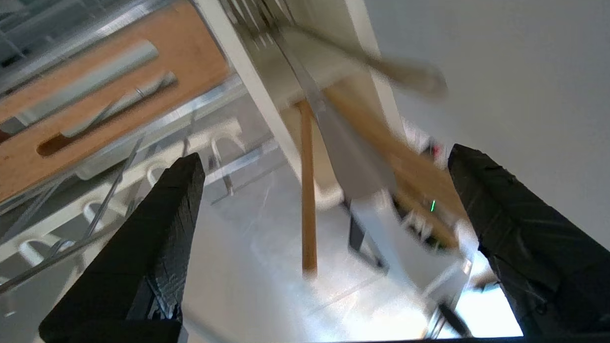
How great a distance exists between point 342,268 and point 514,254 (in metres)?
1.076

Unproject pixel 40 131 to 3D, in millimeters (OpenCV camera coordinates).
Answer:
(-153, -23, 184)

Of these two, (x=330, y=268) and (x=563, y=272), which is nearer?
(x=563, y=272)

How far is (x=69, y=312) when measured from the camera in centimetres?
6.2

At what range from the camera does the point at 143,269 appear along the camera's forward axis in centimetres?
7.0

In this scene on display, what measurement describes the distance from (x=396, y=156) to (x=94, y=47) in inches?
7.35

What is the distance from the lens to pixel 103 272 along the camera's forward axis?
0.069 m

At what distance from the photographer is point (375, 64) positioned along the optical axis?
18.9 centimetres

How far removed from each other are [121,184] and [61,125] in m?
0.128

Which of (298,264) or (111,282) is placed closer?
(111,282)

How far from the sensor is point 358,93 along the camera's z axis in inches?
8.60

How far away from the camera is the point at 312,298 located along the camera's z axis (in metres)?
1.154

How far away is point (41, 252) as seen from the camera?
31.2 centimetres

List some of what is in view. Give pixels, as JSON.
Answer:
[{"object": "chopstick", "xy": [308, 202]}, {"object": "blurred silver handle", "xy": [344, 142]}]

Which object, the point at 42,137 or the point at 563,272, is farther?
the point at 42,137

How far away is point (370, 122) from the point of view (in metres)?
0.227

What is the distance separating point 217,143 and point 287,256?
0.787m

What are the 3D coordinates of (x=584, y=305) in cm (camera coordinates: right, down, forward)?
(5.7, 2.7, 6.6)
